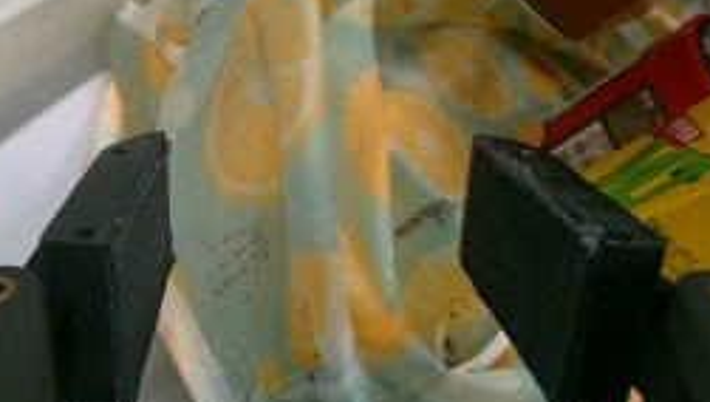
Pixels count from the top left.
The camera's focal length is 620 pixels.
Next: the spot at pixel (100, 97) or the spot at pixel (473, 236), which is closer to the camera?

The spot at pixel (473, 236)

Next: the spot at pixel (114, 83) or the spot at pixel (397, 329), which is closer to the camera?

The spot at pixel (397, 329)

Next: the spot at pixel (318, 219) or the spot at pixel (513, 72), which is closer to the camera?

The spot at pixel (318, 219)

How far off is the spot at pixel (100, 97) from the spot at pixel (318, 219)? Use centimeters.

10.1 cm

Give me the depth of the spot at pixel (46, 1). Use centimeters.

14.2 cm

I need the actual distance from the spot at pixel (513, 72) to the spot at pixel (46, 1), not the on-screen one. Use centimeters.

21.3 cm

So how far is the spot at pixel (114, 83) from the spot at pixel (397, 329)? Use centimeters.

11.2 cm

